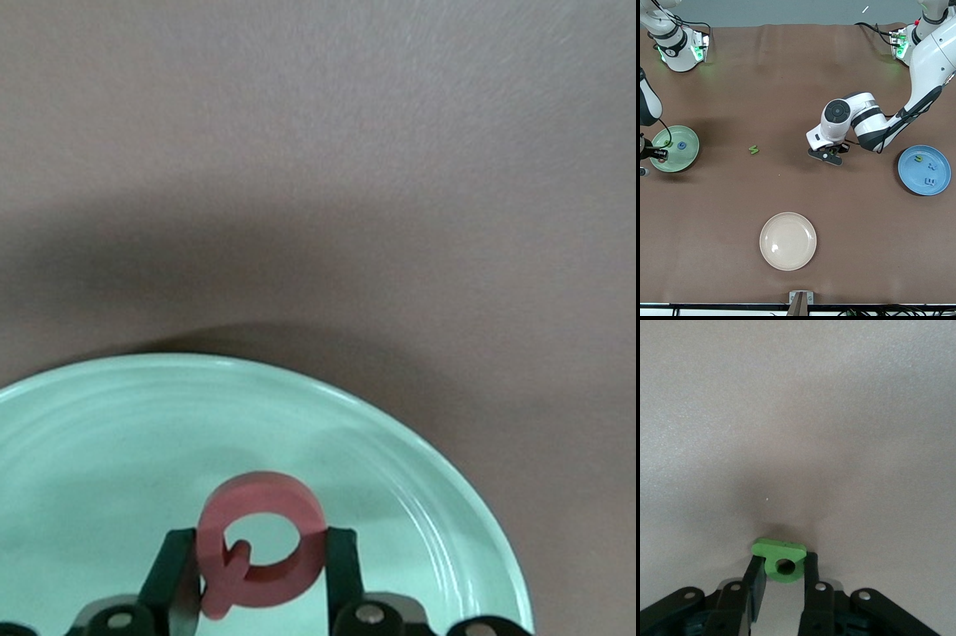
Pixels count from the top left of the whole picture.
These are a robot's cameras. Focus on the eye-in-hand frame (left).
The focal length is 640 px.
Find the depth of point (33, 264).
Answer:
6.9 inches
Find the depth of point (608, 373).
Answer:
7.4 inches
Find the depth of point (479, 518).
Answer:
6.6 inches
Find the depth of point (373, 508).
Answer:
7.4 inches
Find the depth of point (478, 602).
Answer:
7.4 inches
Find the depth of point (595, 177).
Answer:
6.8 inches
